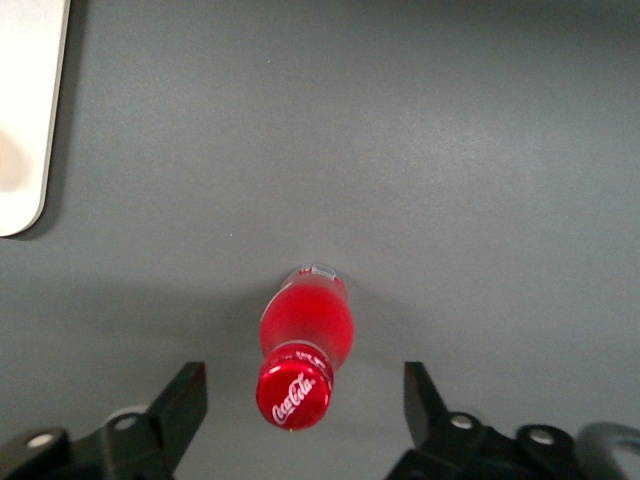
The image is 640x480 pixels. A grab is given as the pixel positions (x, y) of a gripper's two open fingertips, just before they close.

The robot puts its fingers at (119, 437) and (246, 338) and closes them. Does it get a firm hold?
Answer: No

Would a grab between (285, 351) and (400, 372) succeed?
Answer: No

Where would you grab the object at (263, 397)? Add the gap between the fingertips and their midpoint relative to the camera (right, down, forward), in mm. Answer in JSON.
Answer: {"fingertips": [[244, 337], [360, 355]], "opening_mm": 52, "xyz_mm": [-10, 47, 169]}

